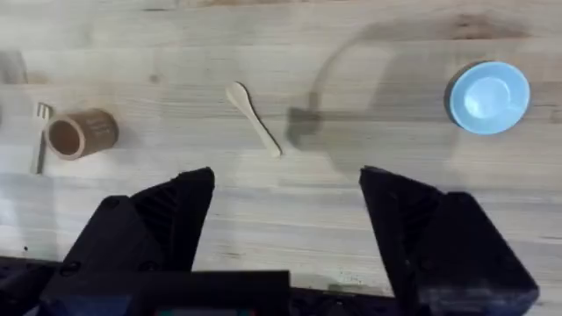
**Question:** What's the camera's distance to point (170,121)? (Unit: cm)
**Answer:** roughly 43.5 centimetres

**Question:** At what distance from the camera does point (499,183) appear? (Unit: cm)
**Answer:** roughly 38.4 centimetres

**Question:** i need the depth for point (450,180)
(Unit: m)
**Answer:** roughly 0.392 metres

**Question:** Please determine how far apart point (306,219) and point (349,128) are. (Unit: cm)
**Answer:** roughly 13.7 centimetres

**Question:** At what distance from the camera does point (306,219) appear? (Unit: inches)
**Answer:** roughly 17.2 inches

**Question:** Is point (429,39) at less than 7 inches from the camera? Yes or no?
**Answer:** no

